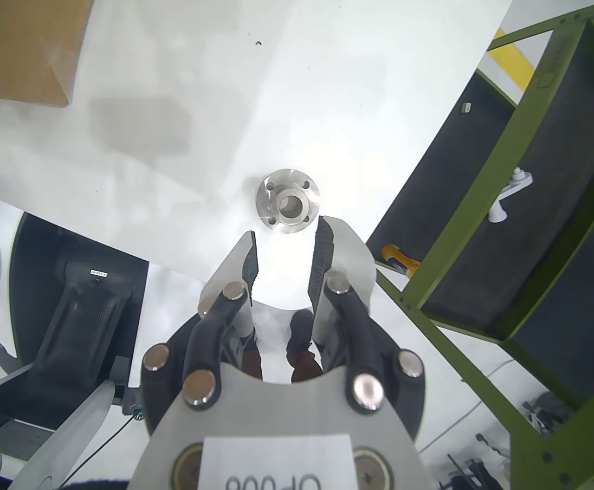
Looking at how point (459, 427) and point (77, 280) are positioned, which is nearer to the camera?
point (77, 280)

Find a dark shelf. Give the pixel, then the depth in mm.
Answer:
(446, 199), 737 mm

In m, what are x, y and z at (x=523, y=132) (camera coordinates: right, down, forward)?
(0.423, -0.191, 0.359)

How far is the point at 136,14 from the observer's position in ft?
0.461

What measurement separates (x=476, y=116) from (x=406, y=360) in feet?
2.988

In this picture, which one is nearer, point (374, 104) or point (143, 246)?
point (374, 104)

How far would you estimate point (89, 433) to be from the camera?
504mm

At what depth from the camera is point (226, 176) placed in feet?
0.614

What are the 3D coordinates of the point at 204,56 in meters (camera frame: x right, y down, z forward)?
(-0.060, -0.132, 0.155)

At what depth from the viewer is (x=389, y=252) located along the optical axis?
0.779 meters

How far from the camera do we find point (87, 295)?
22.51 inches

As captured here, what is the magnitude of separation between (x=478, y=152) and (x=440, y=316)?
56.8cm

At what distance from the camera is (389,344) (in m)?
0.072

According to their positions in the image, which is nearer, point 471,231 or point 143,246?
point 143,246

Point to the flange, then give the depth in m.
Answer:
(287, 201), 0.189 m

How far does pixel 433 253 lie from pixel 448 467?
2.613 m

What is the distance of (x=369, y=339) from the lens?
0.225 feet

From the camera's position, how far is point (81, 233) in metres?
0.192
